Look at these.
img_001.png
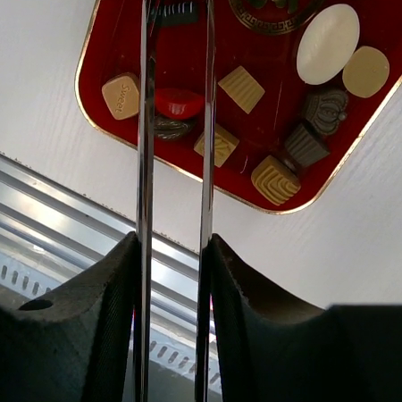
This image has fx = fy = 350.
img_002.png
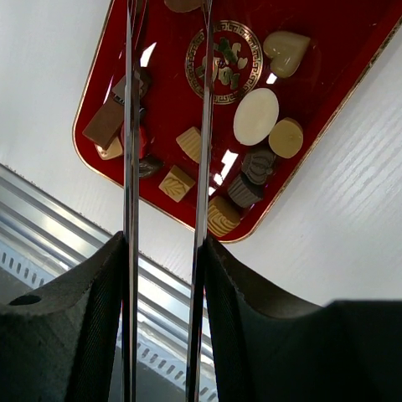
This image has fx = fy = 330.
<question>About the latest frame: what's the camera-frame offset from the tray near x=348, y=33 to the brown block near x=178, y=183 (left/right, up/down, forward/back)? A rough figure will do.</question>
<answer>Left by 4 inches, down by 4 inches and forward by 2 inches</answer>
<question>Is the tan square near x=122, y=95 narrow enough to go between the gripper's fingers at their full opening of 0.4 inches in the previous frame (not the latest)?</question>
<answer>No</answer>
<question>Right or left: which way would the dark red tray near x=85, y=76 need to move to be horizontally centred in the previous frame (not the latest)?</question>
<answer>Right</answer>
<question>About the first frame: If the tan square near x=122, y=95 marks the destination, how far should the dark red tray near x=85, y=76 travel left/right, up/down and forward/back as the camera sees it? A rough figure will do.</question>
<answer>Right by 1 inch, down by 0 inches and forward by 0 inches</answer>
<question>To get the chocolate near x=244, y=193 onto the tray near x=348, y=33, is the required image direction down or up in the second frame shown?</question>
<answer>Up</answer>
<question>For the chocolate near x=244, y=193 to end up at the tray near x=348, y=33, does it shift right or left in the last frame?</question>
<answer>Right</answer>
